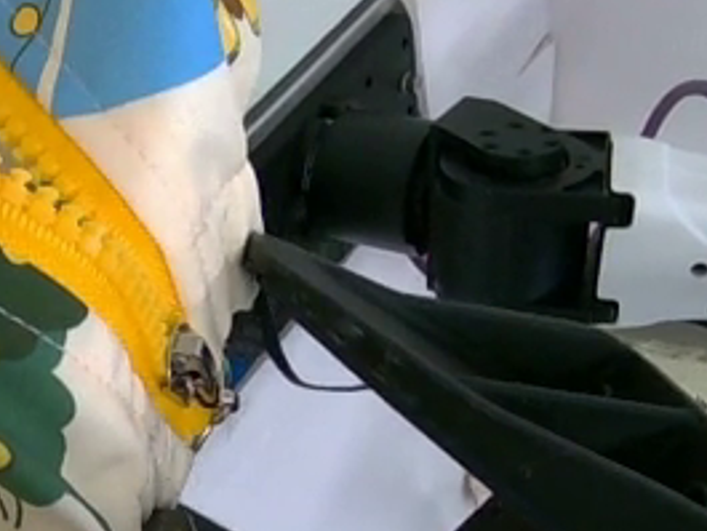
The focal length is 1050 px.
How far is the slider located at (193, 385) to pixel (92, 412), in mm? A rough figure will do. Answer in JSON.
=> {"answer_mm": 23}
